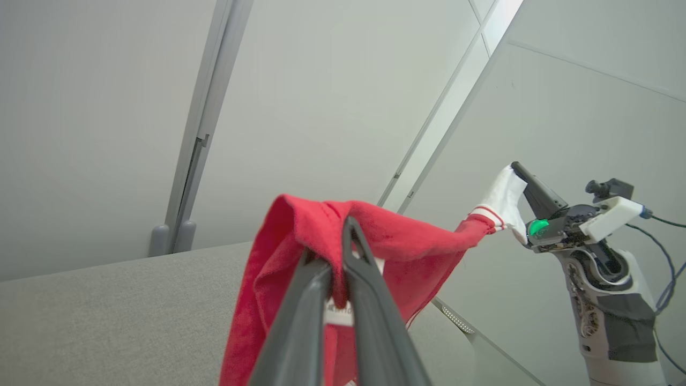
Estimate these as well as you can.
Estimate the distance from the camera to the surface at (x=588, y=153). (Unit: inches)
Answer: approximately 34.4 inches
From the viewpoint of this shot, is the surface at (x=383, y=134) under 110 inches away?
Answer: yes
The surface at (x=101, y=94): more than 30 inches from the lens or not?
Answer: no
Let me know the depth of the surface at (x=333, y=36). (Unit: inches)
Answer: approximately 28.8 inches
